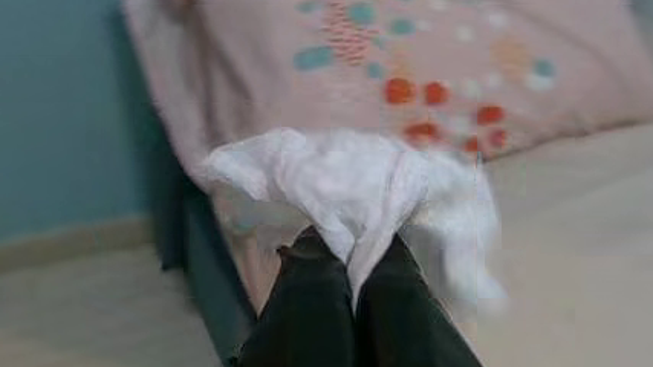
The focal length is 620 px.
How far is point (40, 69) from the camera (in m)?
0.85
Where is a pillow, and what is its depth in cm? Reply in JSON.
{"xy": [459, 19], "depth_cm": 66.7}
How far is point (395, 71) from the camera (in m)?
0.62
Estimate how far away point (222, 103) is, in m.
0.64
